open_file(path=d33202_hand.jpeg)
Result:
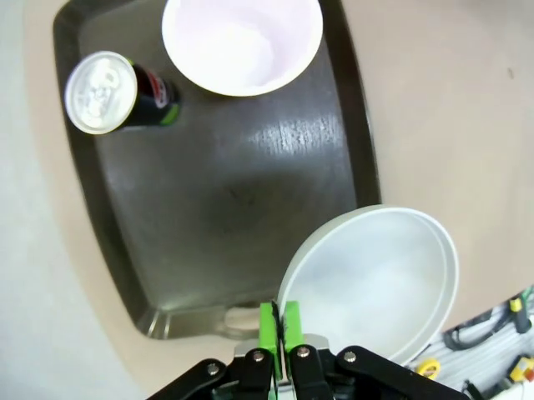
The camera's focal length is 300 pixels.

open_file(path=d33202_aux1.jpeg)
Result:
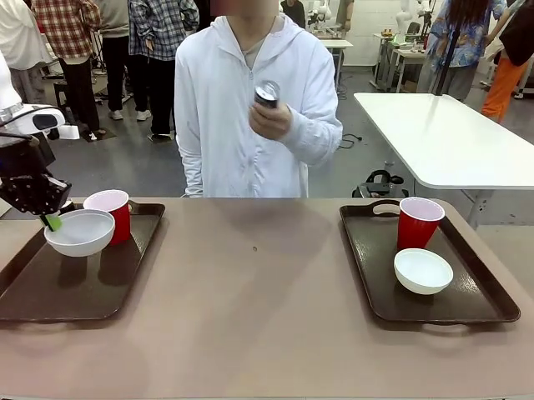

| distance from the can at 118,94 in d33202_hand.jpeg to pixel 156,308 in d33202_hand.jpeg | 259 millimetres |
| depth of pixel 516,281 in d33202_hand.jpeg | 443 millimetres |
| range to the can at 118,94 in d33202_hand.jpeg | 154 millimetres |
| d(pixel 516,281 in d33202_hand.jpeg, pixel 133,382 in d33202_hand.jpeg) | 713 millimetres |
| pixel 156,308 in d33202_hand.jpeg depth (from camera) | 330 millimetres |
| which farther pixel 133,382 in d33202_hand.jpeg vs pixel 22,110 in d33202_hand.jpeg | Pixel 133,382 in d33202_hand.jpeg |
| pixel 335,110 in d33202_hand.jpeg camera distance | 291 millimetres |
